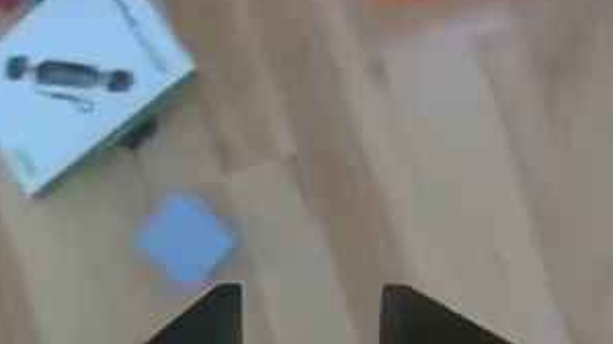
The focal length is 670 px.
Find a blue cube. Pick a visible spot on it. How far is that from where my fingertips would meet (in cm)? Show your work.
Where the fingertips would meet: at (313, 308), depth ≈ 10.9 cm
Blue cube: at (187, 240), depth ≈ 36.0 cm
Ahead = object depth - fingertip depth = 36.0 - 10.9 = 25.1 cm
Right of the fingertips ≈ -4.3 cm
Down from the fingertips ≈ 0.6 cm
Total distance = √(ahead² + right² + down²) = √(25.1² + (-4.3)² + 0.6²) = 25.5 cm
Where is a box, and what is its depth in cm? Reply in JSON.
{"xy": [87, 66], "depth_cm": 34.9}
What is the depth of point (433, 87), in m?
0.363
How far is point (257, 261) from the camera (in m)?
0.382
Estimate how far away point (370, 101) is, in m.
0.369
